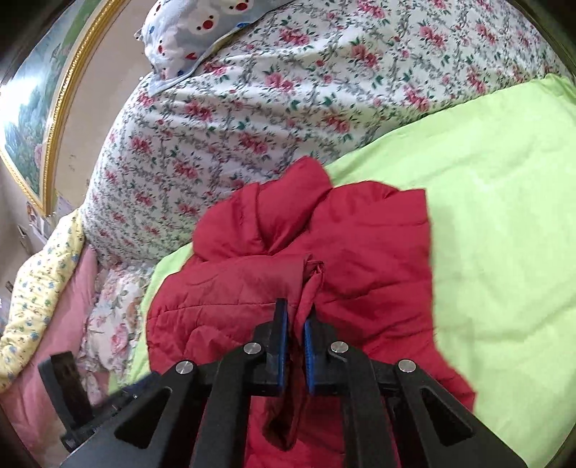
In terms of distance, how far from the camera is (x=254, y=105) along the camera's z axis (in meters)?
0.291

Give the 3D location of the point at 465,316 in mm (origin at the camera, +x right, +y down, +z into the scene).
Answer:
(150, 61, 141)

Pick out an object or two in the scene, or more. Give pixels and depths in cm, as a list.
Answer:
- flowered quilt (274, 93): 27.8 cm

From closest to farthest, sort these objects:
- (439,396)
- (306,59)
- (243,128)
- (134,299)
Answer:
(439,396) → (306,59) → (243,128) → (134,299)

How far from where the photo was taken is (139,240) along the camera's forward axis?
0.525 metres

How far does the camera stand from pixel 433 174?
0.226 m

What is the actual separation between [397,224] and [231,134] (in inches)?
11.80

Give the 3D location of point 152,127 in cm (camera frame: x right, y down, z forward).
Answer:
(-25.7, -21.7, 30.3)

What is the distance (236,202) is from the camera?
0.337 meters

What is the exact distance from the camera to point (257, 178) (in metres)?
0.401

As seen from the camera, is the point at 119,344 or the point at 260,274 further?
the point at 119,344

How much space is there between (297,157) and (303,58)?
0.582 ft

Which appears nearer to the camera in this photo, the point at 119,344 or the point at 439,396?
the point at 439,396

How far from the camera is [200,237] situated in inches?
14.33

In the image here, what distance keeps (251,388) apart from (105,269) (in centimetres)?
85.9

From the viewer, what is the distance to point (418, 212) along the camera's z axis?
175 mm

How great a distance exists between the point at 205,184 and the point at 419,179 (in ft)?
1.233

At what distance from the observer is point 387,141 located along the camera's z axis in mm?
300
